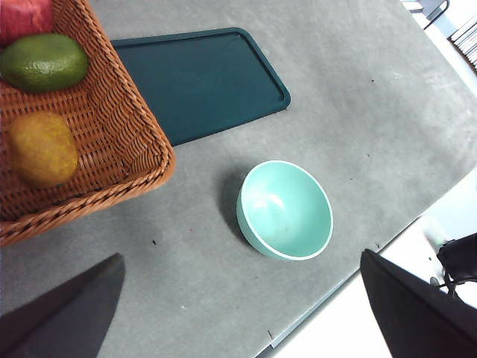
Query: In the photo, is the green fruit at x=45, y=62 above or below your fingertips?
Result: Above
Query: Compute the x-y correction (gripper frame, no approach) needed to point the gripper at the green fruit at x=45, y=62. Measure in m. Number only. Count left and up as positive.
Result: 0.193, 0.062
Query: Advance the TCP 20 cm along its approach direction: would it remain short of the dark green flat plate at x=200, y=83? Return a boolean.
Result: True
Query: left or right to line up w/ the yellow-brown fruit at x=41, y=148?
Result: left
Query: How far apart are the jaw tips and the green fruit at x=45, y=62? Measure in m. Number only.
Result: 0.316
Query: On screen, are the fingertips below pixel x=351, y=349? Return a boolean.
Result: False
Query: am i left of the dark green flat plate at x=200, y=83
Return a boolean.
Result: False
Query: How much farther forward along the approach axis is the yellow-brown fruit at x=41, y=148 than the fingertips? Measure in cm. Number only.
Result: 17.6
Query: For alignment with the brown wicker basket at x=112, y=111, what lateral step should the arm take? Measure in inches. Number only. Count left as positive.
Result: 5.6
